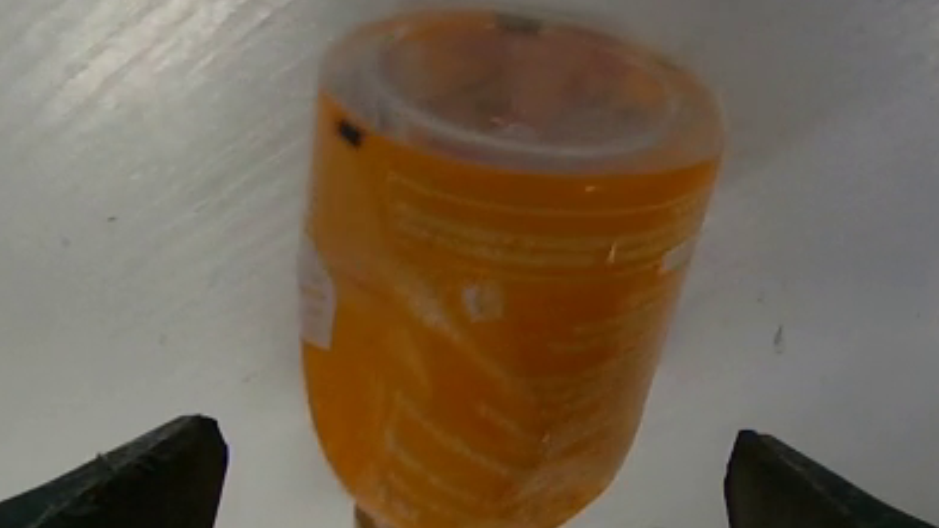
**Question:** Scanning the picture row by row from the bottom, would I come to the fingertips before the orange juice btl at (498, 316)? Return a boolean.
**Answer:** true

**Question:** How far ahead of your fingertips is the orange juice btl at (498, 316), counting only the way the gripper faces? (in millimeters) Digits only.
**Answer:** 7

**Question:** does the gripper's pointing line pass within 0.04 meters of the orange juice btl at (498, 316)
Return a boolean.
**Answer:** true

